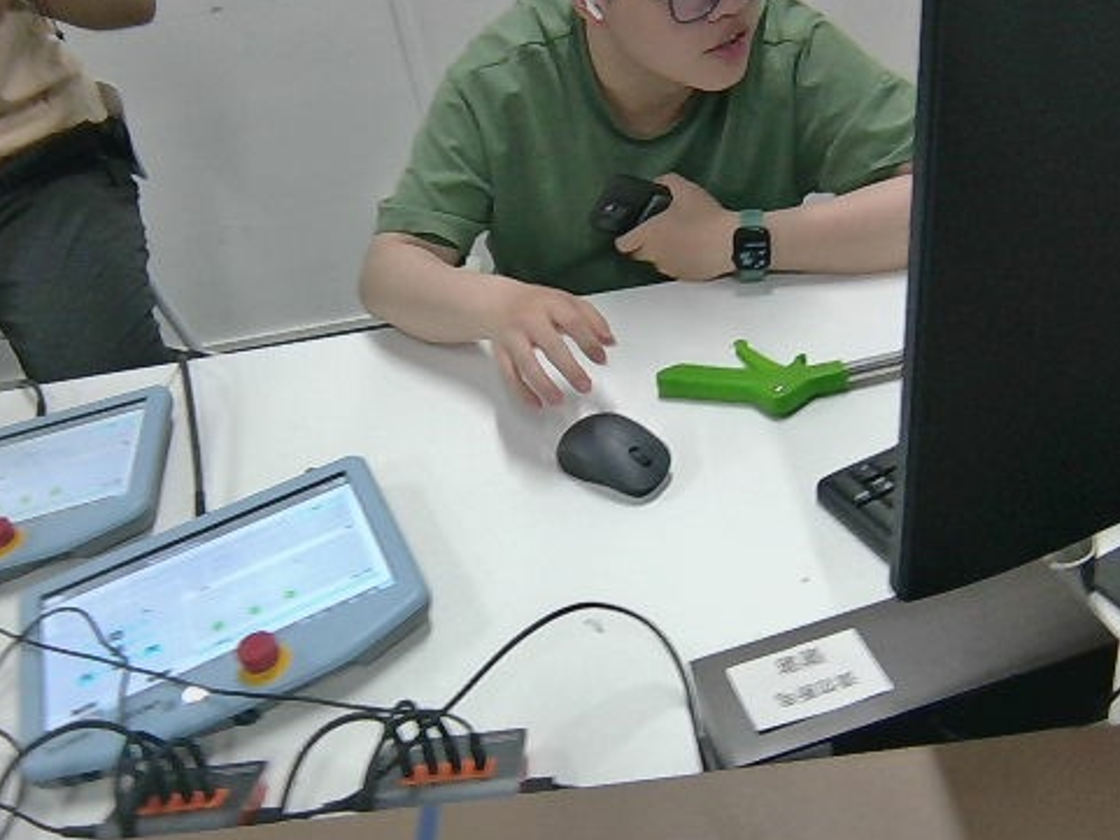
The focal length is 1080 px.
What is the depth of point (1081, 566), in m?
0.66
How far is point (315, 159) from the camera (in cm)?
230.0
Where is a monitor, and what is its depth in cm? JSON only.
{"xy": [1114, 308], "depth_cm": 47.5}
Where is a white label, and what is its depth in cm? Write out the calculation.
Location: (818, 678)
Edges: (740, 701), (873, 660)
Apparent size = sqrt((873 - 740)^2 + (701 - 660)^2) = 139 px
True size ≈ 7.9 cm
Distance = focal length * true size / apparent size = 1080 * 7.9 / 139 = 61.4 cm
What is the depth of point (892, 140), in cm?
103.9
